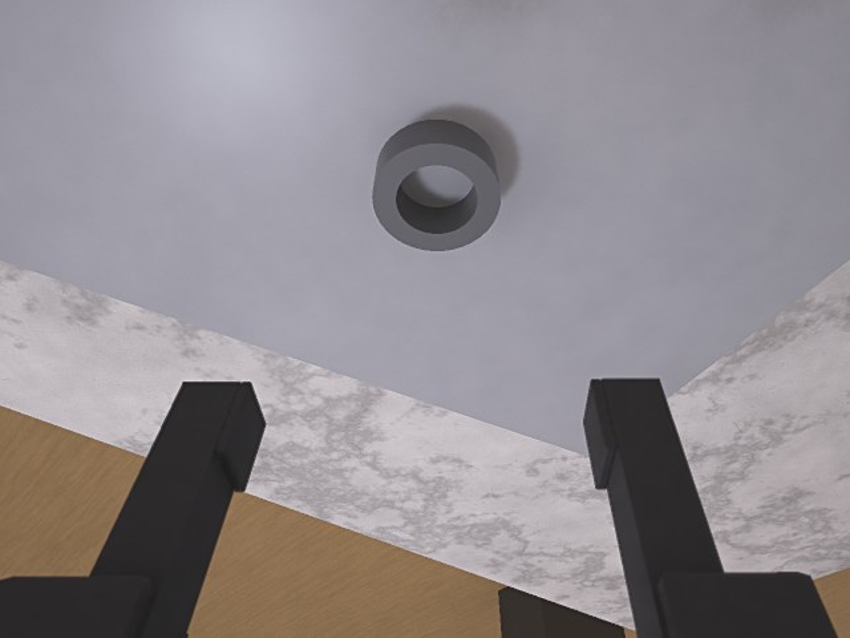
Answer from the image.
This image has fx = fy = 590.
Query: Which of these is nearer to the robot's fingertips: the point at (798, 125) or the point at (363, 120)?
Result: point at (363, 120)
Query: Quick check: fingertips to the roll of tape at (426, 219), along the approach axis, how far (mm)?
Result: 127
Query: you're the gripper. is the point at (444, 47) less than 230 millimetres from your fingertips? Reply YES or NO.
Result: YES
